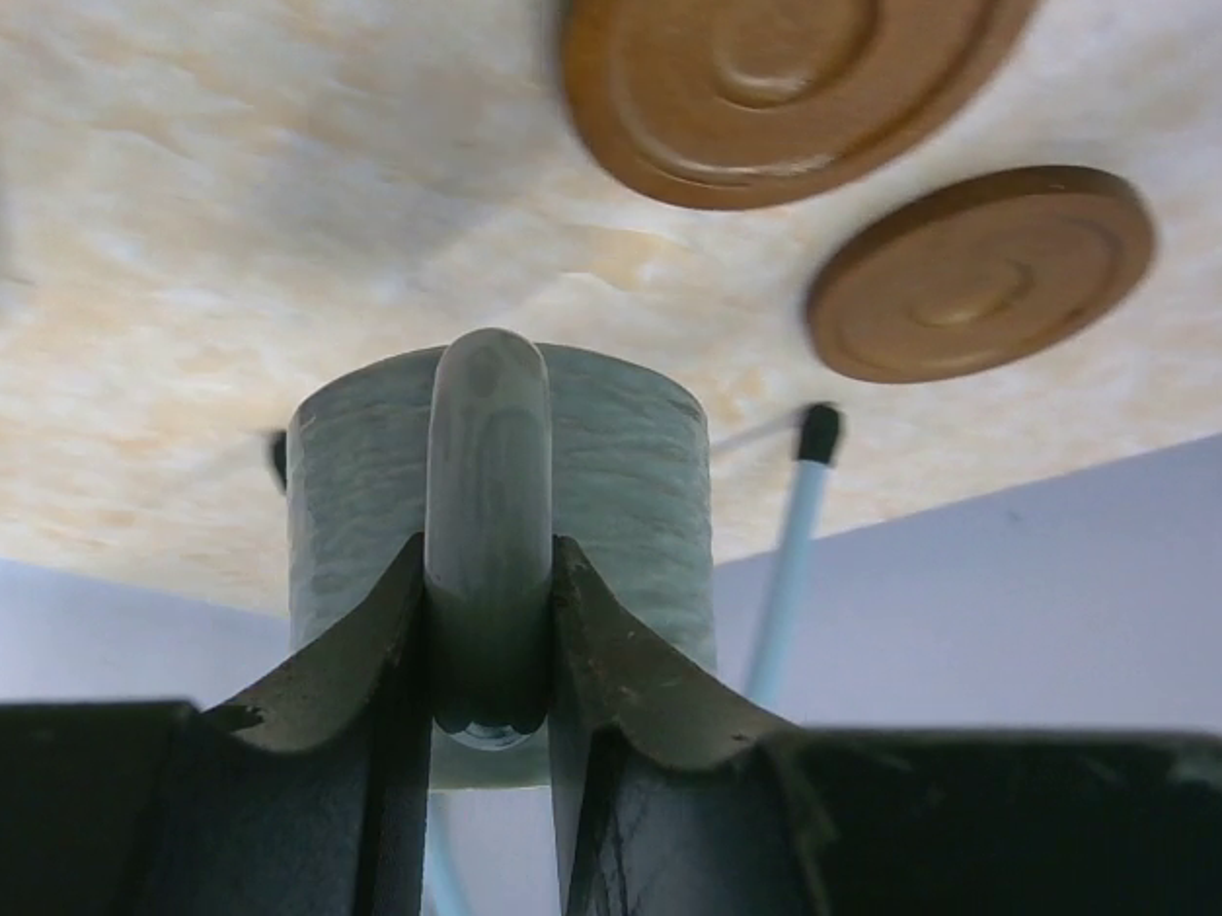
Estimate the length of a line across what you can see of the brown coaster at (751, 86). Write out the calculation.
True span ~ 10.2 cm
Opposite edges: (568, 94), (971, 94)
Apparent span = 971 - 568 = 403 px
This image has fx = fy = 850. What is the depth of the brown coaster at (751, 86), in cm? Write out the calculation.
Distance from the camera = focal length * true span / apparent span = 850 * 10.2 / 403 = 21.5 cm
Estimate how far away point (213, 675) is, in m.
0.651
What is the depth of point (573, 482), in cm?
15.0
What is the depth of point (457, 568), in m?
0.119
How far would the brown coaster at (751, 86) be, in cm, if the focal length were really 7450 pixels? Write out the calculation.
Distance from the camera = focal length * true span / apparent span = 7450 * 10.2 / 403 = 188.6 cm
